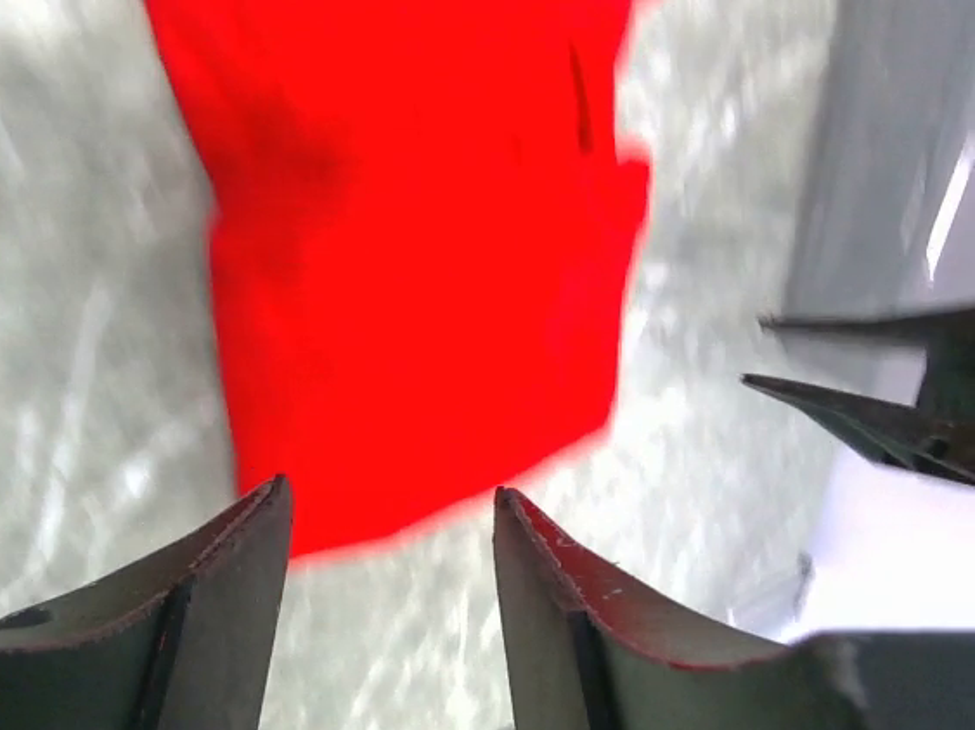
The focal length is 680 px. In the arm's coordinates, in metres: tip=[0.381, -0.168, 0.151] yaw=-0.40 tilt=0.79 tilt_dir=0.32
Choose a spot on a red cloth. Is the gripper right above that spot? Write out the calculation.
Red cloth: pixel (430, 208)
Where the gripper would land: (181, 349)
Error right in the picture ≈ 0.088 m
Error up in the picture ≈ 0.048 m
Picture right, in the arm's axes = (cos(yaw), sin(yaw)) = (cos(-0.40), sin(-0.40)) = (0.921, -0.389)
Picture up, in the arm's axes = (-sin(yaw), cos(yaw)) = (0.389, 0.921)
Move = error right × picture right + error up × picture up = 0.088 × (0.921, -0.389) + 0.048 × (0.389, 0.921) = (0.100, 0.010) m
Target = tip + move = (0.381, -0.168) + (0.100, 0.010) = (0.481, -0.158) m
Length of the move = √(0.100² + 0.010²) = 0.100 m
Lined up (within 0.02 m)? 0.100 ≥ 0.02, so no
